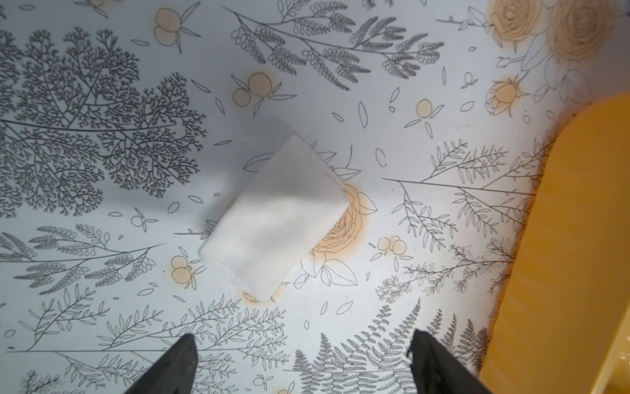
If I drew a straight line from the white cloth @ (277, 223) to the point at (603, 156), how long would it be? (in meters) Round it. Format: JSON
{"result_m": 0.16}

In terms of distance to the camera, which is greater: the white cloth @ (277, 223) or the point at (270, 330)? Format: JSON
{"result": "point at (270, 330)"}

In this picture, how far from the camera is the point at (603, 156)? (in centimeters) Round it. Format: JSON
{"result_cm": 13}

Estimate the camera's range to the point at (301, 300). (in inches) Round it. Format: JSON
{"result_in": 6}

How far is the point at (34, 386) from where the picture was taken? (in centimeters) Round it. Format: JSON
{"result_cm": 15}

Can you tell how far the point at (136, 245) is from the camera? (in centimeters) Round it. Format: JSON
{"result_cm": 14}

